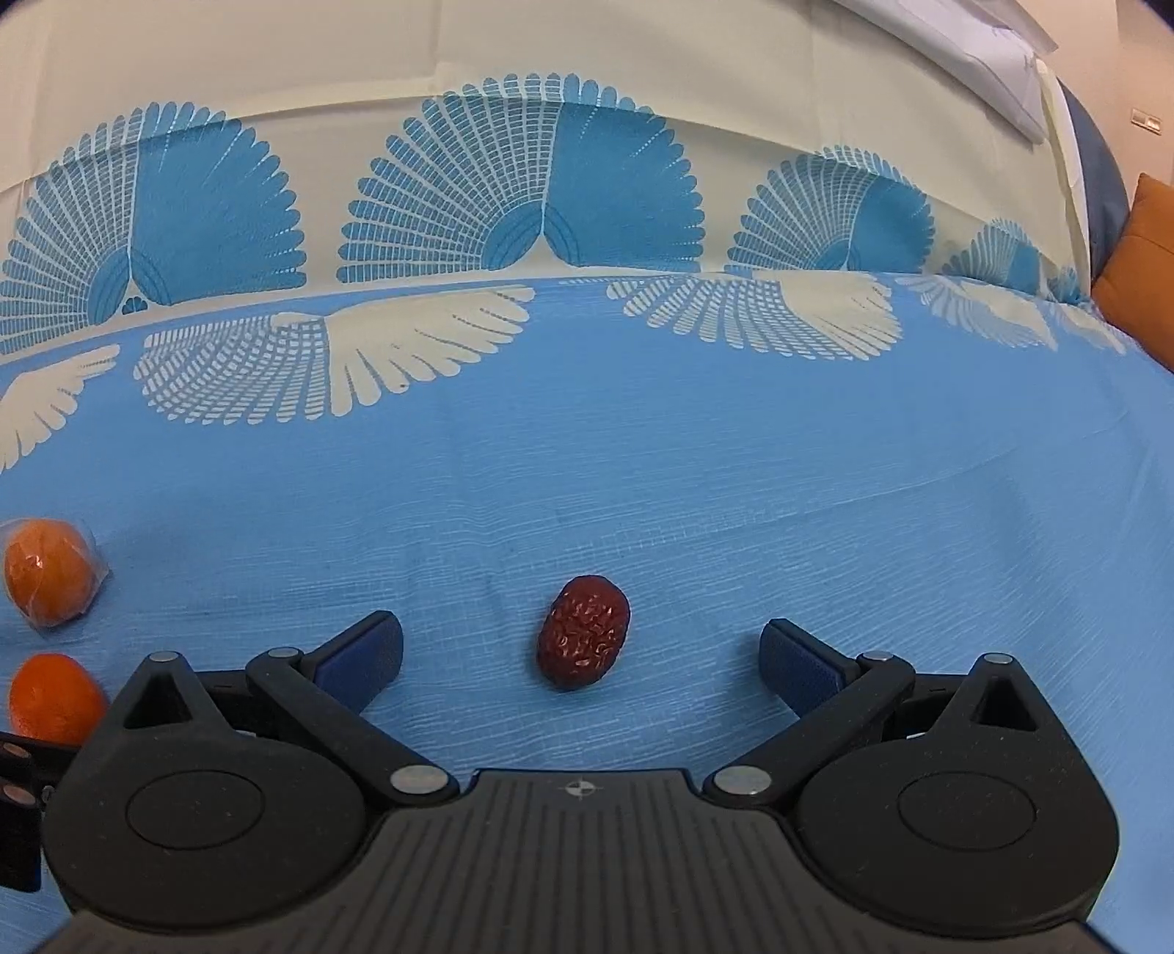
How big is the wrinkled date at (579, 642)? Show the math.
Real span ≈ 3.2 cm
Endpoints: (559, 688), (607, 579)
Apparent span = √((607 - 559)² + (688 - 579)²) = 119 px
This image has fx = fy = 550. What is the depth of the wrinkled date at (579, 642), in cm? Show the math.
Depth = focal length × real span / apparent span = 550 × 3.2 / 119 = 14.8 cm
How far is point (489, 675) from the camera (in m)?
0.137
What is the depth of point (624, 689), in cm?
13.6
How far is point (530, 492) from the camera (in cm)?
19.3
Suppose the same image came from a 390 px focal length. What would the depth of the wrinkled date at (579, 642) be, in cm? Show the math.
Depth = focal length × real span / apparent span = 390 × 3.2 / 119 = 10.5 cm
